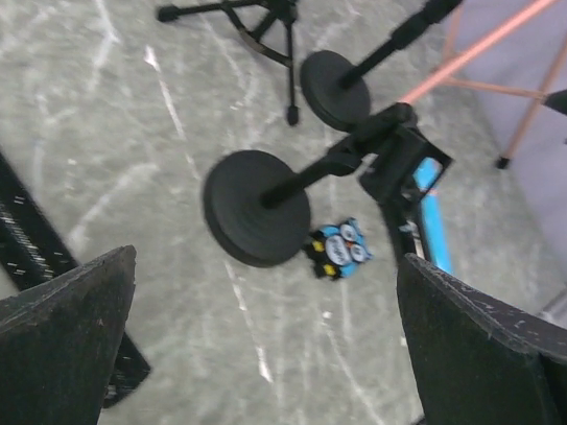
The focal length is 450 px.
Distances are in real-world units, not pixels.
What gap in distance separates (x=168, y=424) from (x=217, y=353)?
0.206ft

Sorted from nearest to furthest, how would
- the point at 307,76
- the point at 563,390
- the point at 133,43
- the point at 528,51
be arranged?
the point at 563,390
the point at 133,43
the point at 307,76
the point at 528,51

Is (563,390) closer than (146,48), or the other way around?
(563,390)

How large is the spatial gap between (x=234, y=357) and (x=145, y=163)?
179 millimetres

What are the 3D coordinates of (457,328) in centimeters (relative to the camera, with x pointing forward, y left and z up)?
(9.7, -3.7, -2.5)

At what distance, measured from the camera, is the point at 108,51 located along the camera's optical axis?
0.400 metres

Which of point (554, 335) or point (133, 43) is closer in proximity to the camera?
point (554, 335)

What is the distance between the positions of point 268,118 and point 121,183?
0.606 ft

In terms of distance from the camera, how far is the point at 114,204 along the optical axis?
14.01 inches

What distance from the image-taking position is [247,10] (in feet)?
1.730

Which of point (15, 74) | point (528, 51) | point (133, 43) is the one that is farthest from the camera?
point (528, 51)

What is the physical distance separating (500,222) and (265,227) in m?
0.449

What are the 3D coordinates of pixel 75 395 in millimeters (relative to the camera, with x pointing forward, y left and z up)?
(109, 50, -44)

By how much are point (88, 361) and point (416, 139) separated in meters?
0.224

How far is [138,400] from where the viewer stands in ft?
1.043

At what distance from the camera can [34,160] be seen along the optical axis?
33.3cm

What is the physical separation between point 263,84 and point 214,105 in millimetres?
78

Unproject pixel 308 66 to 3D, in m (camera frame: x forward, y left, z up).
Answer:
(0.533, -0.030, 0.174)

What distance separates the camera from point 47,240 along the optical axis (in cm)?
28.7

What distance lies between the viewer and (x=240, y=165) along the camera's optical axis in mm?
422

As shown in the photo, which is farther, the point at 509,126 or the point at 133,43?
the point at 509,126

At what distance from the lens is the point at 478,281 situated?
604 millimetres

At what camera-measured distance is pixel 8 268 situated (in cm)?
27.5
